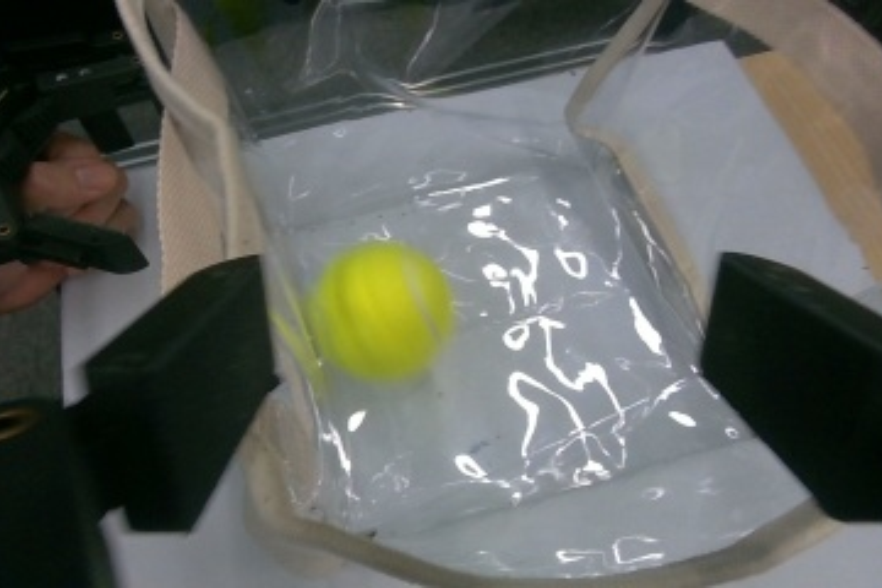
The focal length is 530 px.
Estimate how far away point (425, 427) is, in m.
0.303
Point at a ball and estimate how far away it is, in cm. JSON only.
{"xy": [380, 307], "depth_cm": 28.6}
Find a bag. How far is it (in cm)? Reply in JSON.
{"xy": [557, 461], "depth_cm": 29.5}
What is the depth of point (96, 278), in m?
0.338
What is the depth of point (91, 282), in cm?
33.6
